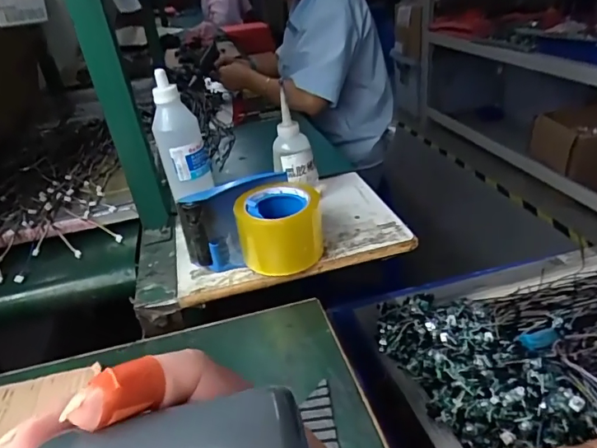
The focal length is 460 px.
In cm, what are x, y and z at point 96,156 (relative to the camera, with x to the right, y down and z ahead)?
(-38.8, -12.9, 87.1)

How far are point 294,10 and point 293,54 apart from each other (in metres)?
0.099

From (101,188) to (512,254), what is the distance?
1.797 meters

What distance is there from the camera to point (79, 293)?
605 mm

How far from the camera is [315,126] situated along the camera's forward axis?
3.906 ft

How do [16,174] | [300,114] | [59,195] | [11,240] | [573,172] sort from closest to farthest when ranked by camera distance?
[11,240] < [59,195] < [16,174] < [300,114] < [573,172]

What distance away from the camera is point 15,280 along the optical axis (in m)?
0.606

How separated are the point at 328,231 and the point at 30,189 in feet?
1.746

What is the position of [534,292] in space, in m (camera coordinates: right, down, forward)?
(0.396, 0.116, 0.795)

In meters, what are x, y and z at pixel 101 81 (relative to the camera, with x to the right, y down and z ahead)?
(-0.241, -0.174, 0.555)

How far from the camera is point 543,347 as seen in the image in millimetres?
647

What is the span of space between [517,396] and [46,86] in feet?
5.408

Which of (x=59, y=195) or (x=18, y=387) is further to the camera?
(x=59, y=195)

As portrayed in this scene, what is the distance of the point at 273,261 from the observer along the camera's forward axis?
53.9cm

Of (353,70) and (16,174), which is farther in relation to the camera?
(353,70)

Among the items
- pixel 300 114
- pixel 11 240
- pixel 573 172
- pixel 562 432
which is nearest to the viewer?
pixel 562 432

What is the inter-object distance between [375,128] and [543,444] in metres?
0.901

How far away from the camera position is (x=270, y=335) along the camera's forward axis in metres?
0.506

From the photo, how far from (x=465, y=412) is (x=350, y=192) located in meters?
0.332

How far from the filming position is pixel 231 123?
1.074 meters

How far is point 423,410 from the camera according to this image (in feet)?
1.980

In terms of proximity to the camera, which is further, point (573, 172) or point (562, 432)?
point (573, 172)

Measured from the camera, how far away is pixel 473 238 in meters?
2.102
